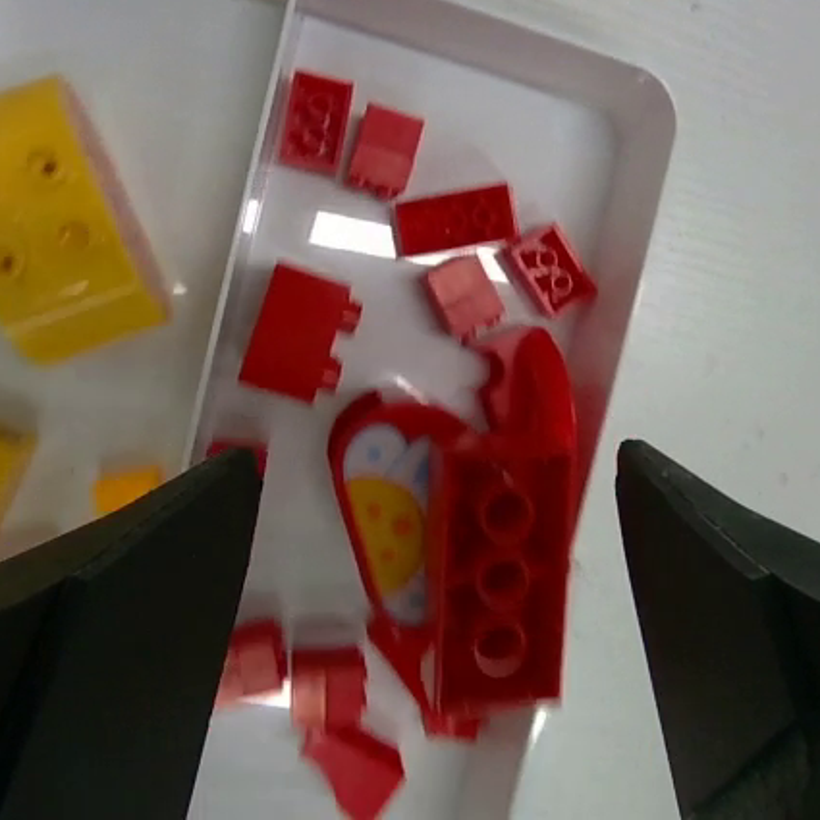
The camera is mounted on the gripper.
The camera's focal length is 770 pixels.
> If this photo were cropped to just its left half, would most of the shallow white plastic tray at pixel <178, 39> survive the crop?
yes
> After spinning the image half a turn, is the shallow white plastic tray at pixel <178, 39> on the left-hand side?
no
